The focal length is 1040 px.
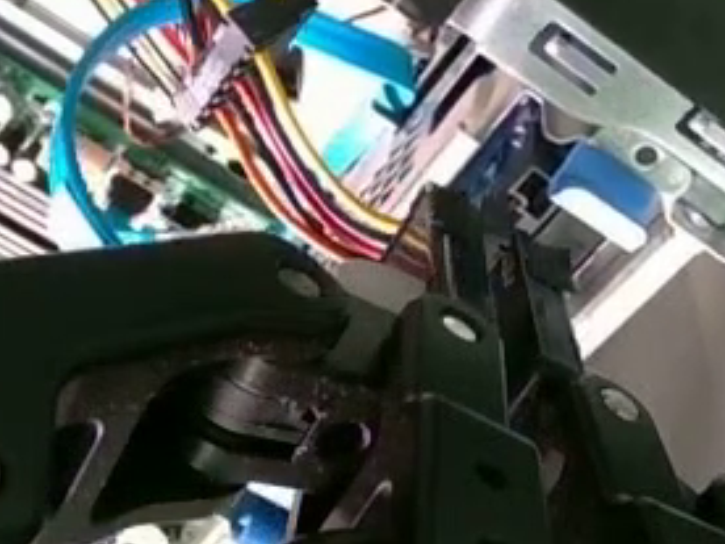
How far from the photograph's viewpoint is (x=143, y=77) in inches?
13.22

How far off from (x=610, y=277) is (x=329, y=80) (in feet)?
0.540

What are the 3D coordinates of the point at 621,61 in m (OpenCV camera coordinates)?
(0.036, -0.029, 0.144)

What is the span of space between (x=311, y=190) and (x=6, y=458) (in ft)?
0.302

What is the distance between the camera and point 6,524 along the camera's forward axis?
68 mm

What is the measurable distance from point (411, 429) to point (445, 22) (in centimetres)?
7.1

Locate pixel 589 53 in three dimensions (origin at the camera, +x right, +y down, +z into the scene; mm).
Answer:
(32, -30, 144)

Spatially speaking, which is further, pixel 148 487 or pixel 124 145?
pixel 124 145

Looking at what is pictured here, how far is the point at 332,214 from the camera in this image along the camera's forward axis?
16.0 centimetres

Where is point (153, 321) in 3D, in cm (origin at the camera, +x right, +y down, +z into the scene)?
(-1.9, 0.5, 9.4)

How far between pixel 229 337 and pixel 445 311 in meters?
0.031

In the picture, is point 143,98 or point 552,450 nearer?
point 552,450

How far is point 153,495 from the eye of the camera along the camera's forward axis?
4.10 inches

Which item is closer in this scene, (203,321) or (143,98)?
(203,321)

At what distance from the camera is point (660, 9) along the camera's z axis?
135mm

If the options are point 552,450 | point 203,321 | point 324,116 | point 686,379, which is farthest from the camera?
point 324,116

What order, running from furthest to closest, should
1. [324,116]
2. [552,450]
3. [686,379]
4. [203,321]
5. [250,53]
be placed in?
1. [324,116]
2. [686,379]
3. [250,53]
4. [552,450]
5. [203,321]

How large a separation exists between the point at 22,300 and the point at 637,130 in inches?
3.72

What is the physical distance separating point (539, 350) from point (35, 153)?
0.246 meters

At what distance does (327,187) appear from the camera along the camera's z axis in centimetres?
16.0

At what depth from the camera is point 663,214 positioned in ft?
0.567

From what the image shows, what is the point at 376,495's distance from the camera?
9.6cm

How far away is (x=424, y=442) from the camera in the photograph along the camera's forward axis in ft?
0.298
